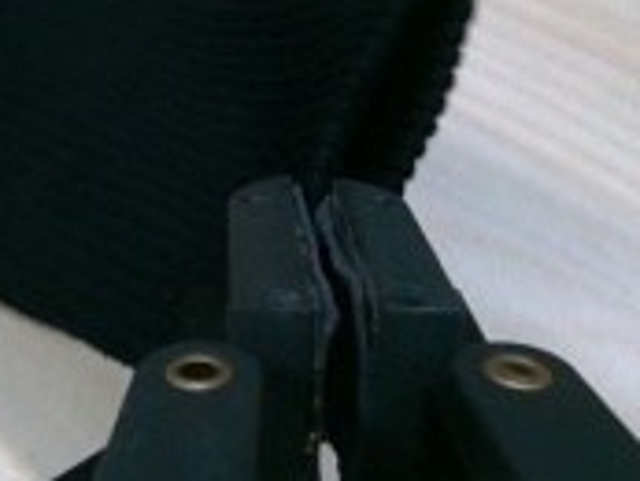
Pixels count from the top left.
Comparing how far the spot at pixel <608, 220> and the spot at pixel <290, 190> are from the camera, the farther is the spot at pixel <608, 220>.
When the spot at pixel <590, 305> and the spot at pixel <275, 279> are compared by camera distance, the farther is the spot at pixel <590, 305>.
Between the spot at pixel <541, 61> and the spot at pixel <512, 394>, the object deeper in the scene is the spot at pixel <541, 61>.
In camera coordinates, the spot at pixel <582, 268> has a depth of 0.192 m.
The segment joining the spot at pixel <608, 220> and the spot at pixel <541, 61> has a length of 0.047 m.
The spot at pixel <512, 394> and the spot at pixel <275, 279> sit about 0.026 m from each other.
